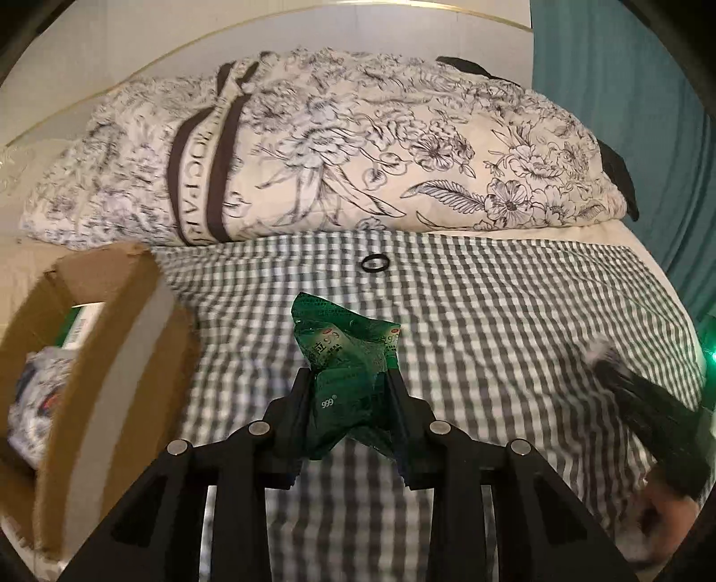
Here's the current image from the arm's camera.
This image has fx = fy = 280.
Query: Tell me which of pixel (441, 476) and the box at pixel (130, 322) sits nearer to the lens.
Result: pixel (441, 476)
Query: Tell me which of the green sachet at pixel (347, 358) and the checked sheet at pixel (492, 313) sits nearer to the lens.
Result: the green sachet
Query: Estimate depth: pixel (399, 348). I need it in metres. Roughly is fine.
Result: 0.27 metres
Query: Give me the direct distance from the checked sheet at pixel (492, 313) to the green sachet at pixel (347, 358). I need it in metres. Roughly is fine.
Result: 0.25 metres
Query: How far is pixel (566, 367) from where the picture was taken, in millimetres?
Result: 231 millimetres
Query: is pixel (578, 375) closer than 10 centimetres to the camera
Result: no
